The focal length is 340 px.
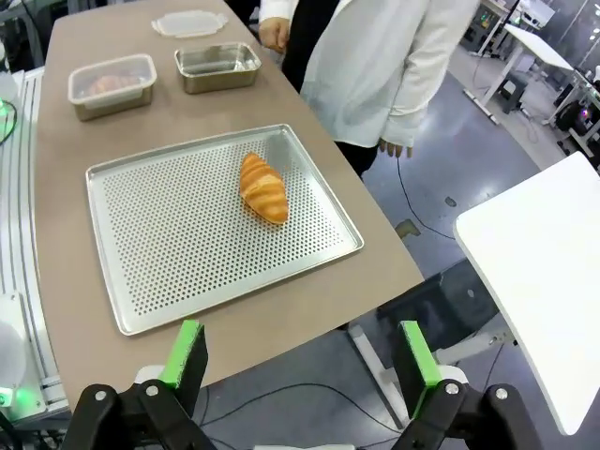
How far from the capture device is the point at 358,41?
0.656m

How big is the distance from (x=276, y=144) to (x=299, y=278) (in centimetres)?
28.2

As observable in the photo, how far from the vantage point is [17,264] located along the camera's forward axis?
1.700ft

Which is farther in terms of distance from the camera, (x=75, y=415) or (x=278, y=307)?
(x=278, y=307)

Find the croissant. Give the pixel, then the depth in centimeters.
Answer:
(262, 187), 53.5 centimeters

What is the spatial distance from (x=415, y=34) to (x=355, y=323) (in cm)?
117.3

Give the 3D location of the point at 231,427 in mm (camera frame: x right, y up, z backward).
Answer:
(-267, -742, -1125)

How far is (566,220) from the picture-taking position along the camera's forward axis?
82.4 centimetres

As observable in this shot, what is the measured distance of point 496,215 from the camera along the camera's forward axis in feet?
2.389

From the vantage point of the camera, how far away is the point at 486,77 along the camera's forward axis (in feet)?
11.269

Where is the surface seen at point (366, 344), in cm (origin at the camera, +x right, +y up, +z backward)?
(27.7, -48.5, -138.7)

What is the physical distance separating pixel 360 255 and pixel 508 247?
15.51 inches

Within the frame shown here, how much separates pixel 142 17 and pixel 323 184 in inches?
32.07

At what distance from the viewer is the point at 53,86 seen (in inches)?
23.66

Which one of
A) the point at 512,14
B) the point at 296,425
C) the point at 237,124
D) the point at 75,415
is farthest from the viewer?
the point at 512,14

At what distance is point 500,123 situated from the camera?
9.410ft

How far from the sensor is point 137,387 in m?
0.089

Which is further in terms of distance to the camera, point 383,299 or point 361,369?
point 361,369
